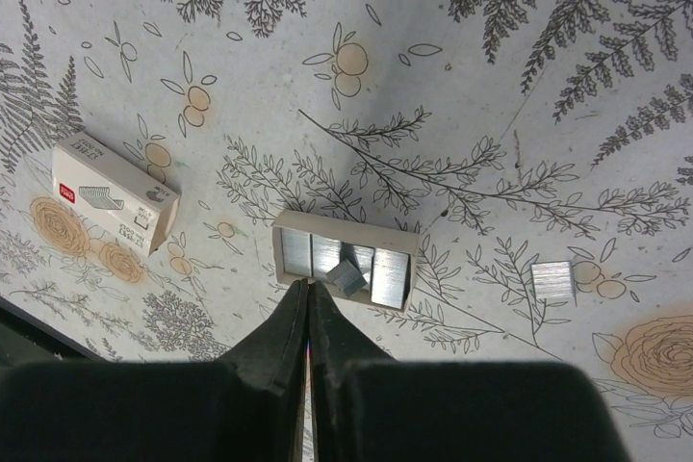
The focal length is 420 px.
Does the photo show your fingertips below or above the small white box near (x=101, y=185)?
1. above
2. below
2
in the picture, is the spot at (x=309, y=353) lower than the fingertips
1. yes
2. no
1
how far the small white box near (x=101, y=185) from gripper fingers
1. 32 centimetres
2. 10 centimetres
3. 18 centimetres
2
